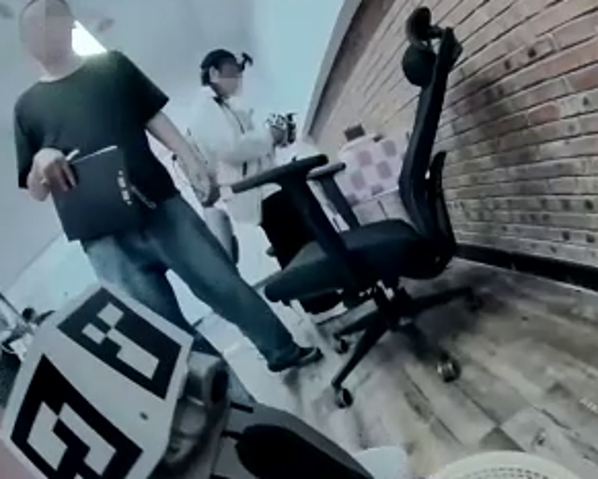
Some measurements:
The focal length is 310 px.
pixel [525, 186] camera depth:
89.6 centimetres
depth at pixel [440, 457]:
52.9 centimetres
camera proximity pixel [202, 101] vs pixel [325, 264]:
Pixel [325, 264]
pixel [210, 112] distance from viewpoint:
173.2 centimetres
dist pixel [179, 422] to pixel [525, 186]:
115.5 centimetres
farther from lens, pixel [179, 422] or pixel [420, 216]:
Pixel [420, 216]
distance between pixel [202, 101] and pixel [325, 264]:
132.6 centimetres
